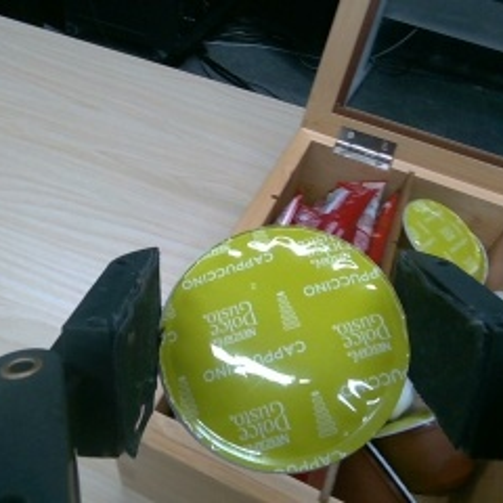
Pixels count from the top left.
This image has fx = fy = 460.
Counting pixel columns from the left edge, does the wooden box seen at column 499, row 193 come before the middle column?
no
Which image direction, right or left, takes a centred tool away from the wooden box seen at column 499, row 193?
left
